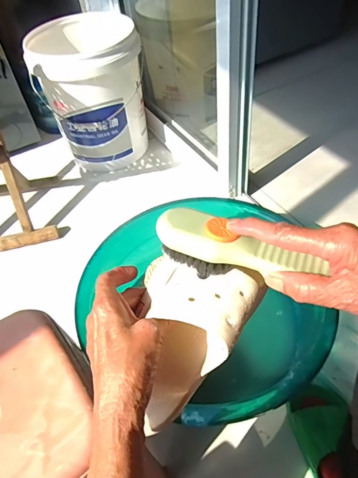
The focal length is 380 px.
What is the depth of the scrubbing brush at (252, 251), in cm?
30.3
